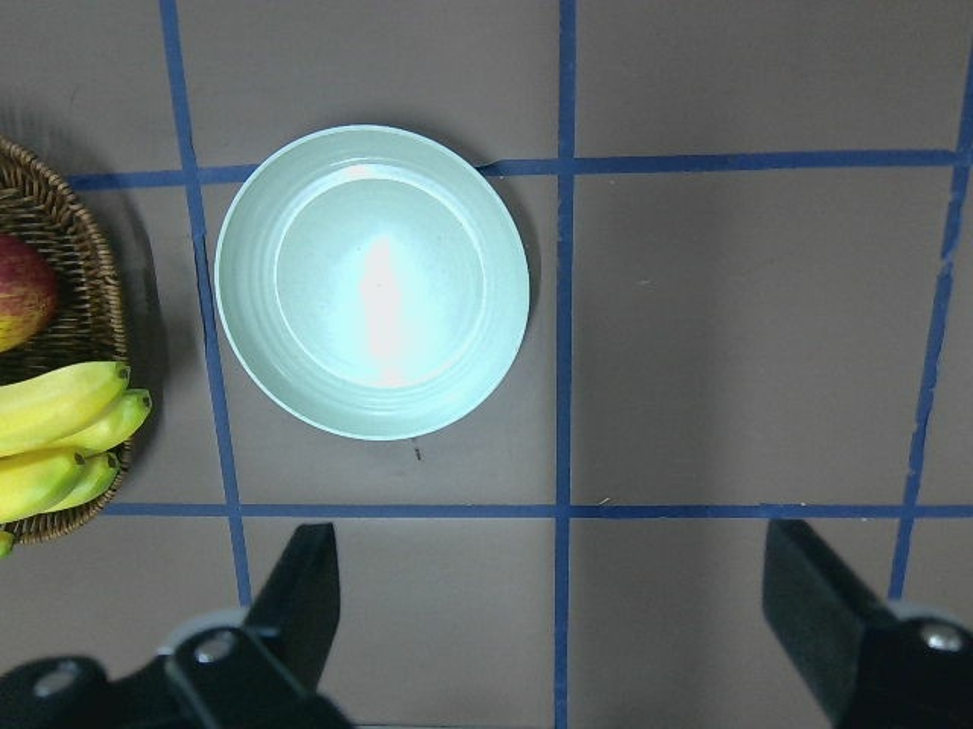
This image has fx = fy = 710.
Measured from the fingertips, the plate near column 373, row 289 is 0.326 m away.
